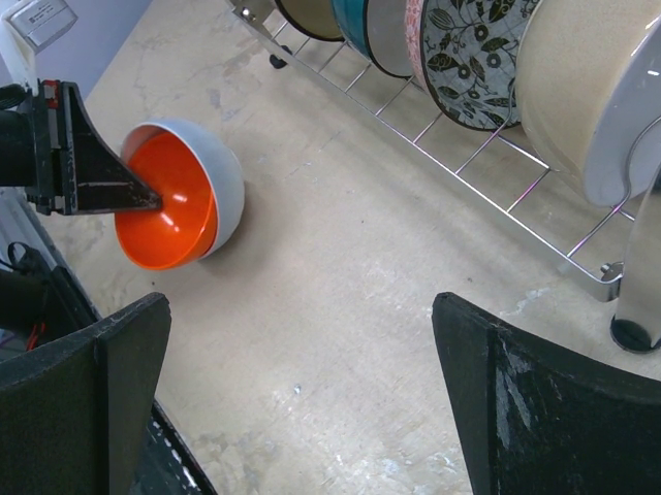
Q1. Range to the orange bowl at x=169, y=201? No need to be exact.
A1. 0.40 metres

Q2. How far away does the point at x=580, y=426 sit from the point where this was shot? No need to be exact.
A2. 0.07 metres

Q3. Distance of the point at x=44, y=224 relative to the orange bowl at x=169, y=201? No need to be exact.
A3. 0.31 metres

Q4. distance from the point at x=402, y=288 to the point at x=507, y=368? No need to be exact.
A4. 0.21 metres

